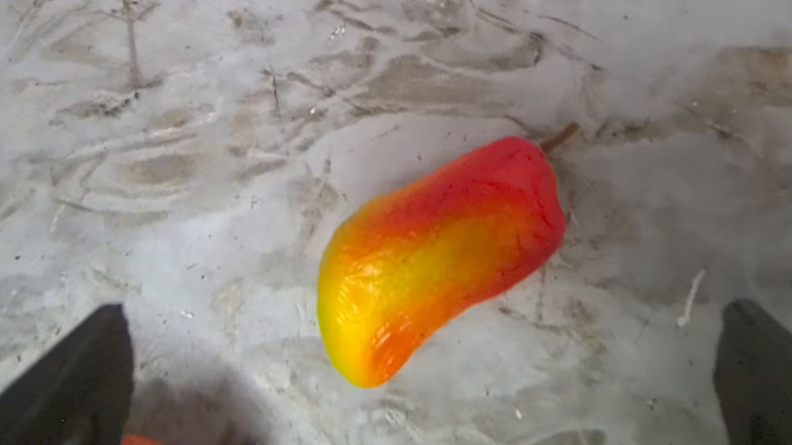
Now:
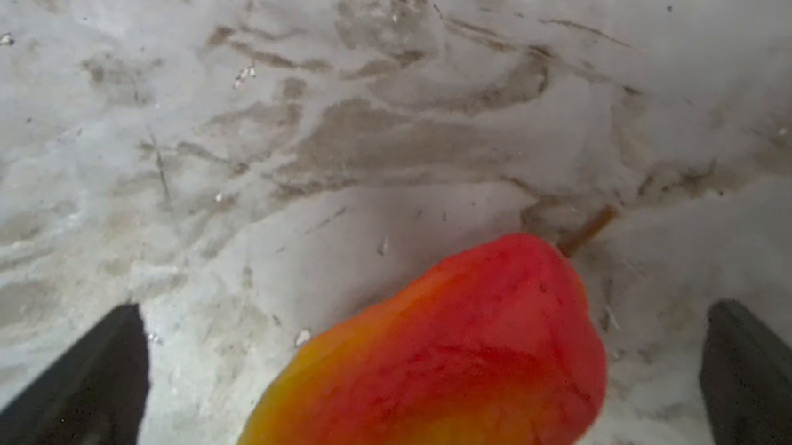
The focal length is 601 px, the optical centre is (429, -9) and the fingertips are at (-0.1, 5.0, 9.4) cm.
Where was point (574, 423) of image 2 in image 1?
[543, 241]
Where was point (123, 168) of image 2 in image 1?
[248, 85]
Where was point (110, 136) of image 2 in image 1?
[242, 63]
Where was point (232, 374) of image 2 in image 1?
[310, 230]
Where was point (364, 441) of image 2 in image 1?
[415, 228]
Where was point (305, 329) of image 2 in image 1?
[363, 204]
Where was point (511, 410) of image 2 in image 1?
[505, 220]
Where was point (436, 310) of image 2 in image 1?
[461, 167]
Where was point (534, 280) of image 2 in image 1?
[524, 153]
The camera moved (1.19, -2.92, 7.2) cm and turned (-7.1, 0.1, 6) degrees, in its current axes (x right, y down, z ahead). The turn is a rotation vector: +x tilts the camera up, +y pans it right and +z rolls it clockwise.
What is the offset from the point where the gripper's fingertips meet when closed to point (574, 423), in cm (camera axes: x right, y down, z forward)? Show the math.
In image 1: (543, 241)
Lens distortion: small
Without the rotation = (543, 241) rotated by (7.1, -0.1, -6) degrees = (558, 145)
Parallax in y = 145 - 423 = -278 px
Pixels from centre = 145 - (-9) = 154 px
Depth = (focal length * move down - pixels from centre * move ahead) / parallax = (601 * (-2.92) - 154 * 7.2) / (-278) = (-1754.92 - 1108.8) / (-278) = -2863.72 / (-278) = 10.3 cm
Right of the camera ~ 2.5 cm
Down from the camera ~ 7.0 cm
From the fingertips = (right, down, depth) - fingertips = (2.5, 7.0, 10.3) - (-0.1, 5.0, 9.4) = (2.6, 2.0, 0.9) cm
Between the fingers? no
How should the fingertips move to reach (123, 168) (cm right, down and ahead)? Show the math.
In image 1: (248, 85)
Lens distortion: small
Without the rotation = (248, 85) rotated by (7.1, -0.1, -6) degrees = (256, 28)
Parallax in y = 28 - 168 = -140 px
Pixels from centre = 28 - (-9) = 37 px
Depth = (focal length * move down - pixels from centre * move ahead) / parallax = (601 * (-2.92) - 37 * 7.2) / (-140) = (-1754.92 - 266.4) / (-140) = -2021.32 / (-140) = 14.4 cm
Right of the camera ~ -7.3 cm
Down from the camera ~ 4.0 cm
From the fingertips = (right, down, depth) - fingertips = (-7.3, 4.0, 14.4) - (-0.1, 5.0, 9.4) = (-7.2, -1.0, 5.0) cm
Between the fingers? no
